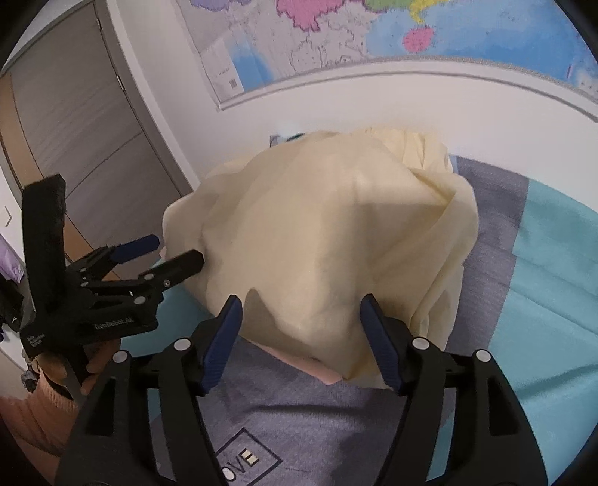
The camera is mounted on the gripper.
Query: how far is it pixel [144, 125] to the grey cloth @ [299, 419]
Use millimetres. Number only.
Result: 1462
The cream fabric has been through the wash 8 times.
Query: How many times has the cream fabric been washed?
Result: It has been washed 8 times.
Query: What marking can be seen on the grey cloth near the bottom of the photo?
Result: It has a dark diamond outline with the light letters "OVE" visible.
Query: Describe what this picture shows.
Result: A black gripper reaches toward a crumpled cream fabric on a grey and teal sheet, with another black gripper at the left and a colourful map on the wall behind.
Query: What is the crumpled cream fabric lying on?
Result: A grey and teal sheet
